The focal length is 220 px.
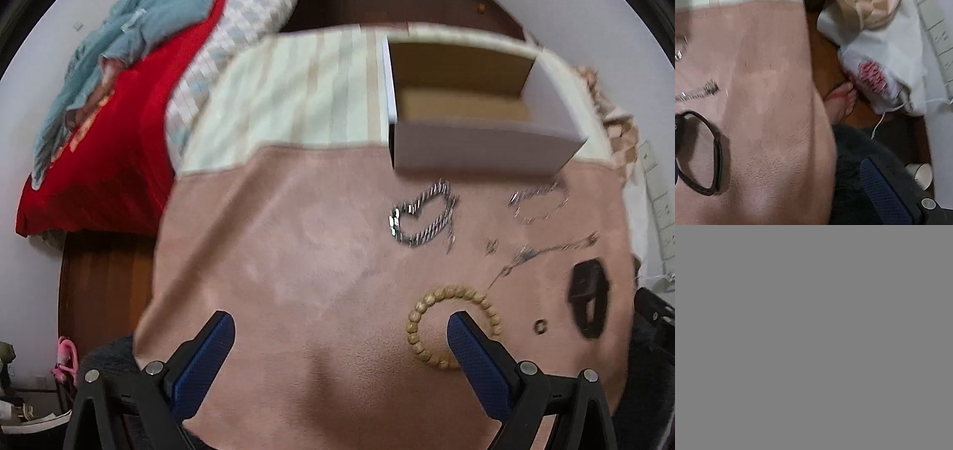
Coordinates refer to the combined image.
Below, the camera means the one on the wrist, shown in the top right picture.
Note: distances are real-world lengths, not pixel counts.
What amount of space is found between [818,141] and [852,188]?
0.254ft

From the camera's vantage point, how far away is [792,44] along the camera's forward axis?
226mm

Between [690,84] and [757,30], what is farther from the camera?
[757,30]

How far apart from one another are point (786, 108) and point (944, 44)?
23.87 inches

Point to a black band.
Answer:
[696, 153]

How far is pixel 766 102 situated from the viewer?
0.679 feet

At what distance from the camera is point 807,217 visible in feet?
0.667

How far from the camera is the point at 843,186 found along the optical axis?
263 mm

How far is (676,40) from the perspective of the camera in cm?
18.6

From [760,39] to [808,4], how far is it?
57.8cm

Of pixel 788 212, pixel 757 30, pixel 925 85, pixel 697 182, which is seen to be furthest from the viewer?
pixel 925 85

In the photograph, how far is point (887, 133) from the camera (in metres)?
0.756

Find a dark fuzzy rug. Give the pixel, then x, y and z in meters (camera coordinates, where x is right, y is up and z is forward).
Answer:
[859, 208], at (0.054, -0.105, 0.222)

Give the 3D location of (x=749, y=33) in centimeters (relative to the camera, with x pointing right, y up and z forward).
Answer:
(-6.6, 8.4, 21.2)

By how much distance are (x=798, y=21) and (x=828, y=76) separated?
1.635ft

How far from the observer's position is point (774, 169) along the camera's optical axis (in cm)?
19.9

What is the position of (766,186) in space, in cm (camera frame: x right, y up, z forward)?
(-4.2, -7.0, 19.4)

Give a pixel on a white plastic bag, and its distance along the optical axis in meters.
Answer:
(887, 66), 0.572 meters

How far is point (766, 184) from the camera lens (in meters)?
0.194

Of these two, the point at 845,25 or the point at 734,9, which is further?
the point at 845,25
